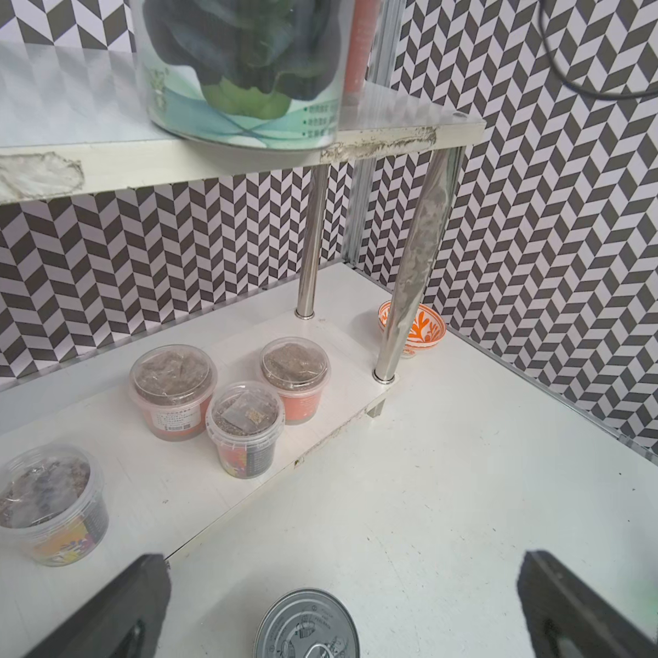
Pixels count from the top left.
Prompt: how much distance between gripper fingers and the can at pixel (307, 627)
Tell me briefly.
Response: 21.7 centimeters in a straight line.

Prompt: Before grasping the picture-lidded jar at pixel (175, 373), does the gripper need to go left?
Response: Yes.

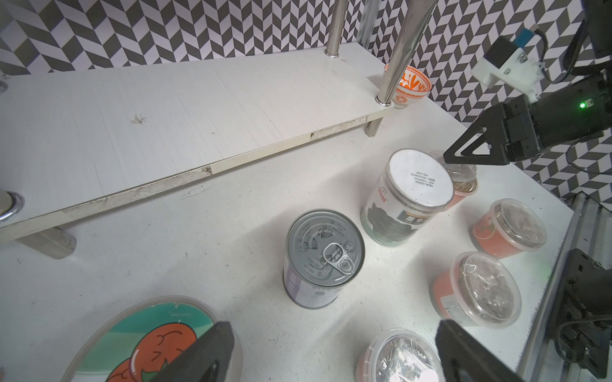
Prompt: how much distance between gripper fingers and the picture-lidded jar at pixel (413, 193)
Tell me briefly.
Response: 18.1 centimeters in a straight line.

